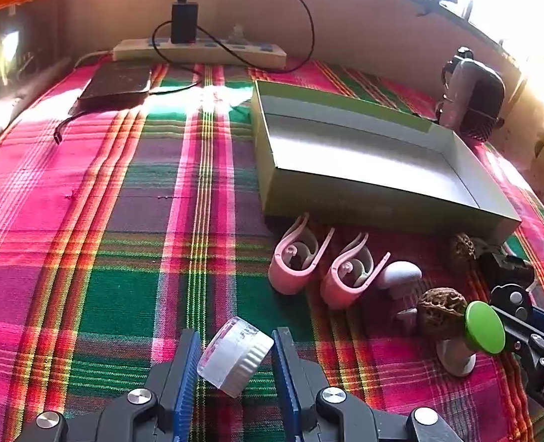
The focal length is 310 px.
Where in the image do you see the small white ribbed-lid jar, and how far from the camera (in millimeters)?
[237, 361], 94 millimeters

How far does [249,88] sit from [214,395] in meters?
0.322

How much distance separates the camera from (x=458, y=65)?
34.0 centimetres

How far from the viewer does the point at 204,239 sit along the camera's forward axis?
0.166 metres

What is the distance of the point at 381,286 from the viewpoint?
156mm

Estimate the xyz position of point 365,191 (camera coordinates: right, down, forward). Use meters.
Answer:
(0.056, -0.018, 0.179)

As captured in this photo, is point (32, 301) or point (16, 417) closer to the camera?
point (16, 417)

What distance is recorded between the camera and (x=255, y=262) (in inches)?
6.40

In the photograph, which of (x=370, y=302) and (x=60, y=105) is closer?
(x=370, y=302)

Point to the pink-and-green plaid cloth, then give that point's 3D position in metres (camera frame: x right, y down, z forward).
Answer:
(115, 279), at (-0.077, 0.028, 0.136)

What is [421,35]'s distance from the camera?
19.71 inches

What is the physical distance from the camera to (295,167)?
0.760ft

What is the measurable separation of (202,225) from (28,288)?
0.344 feet

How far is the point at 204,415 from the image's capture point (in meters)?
0.102

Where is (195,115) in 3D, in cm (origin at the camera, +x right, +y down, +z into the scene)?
(-6.8, -9.9, 26.6)

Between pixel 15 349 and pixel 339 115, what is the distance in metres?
0.317

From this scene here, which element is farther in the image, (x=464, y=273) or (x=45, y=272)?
(x=464, y=273)

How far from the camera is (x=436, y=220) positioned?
20.3 cm

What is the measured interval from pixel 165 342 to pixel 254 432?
0.180ft
